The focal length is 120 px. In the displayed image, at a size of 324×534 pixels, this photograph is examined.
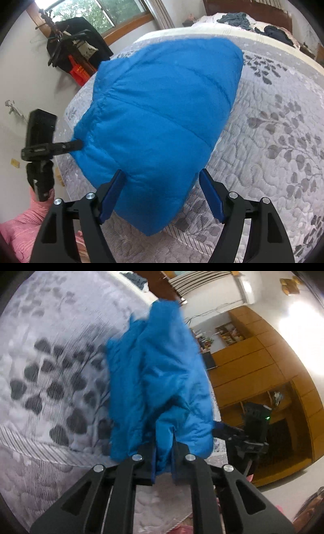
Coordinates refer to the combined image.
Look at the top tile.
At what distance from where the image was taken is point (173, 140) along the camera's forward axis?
4.60 inches

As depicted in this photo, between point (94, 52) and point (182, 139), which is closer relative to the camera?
point (182, 139)

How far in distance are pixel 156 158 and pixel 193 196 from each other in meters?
0.086

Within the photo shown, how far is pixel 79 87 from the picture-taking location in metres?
1.078

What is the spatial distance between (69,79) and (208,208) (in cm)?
154.8

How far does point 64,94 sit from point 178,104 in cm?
146.5

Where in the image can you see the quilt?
(273, 141)

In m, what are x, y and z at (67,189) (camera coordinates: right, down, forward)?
(-0.291, 0.161, 0.272)

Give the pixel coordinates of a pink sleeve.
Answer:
(18,228)

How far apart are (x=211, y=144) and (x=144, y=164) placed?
0.074m

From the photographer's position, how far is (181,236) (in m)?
0.126

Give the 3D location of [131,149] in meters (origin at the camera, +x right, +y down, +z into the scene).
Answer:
(-0.031, 0.012, 0.118)

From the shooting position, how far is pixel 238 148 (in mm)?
151

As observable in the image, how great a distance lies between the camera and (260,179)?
12.1cm

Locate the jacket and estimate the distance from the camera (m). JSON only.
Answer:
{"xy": [166, 112], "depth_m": 0.125}

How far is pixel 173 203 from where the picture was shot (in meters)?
0.107

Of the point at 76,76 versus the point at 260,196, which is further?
the point at 76,76

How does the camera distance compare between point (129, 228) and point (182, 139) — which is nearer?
point (182, 139)

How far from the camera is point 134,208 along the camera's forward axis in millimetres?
112

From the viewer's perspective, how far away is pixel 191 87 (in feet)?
0.422
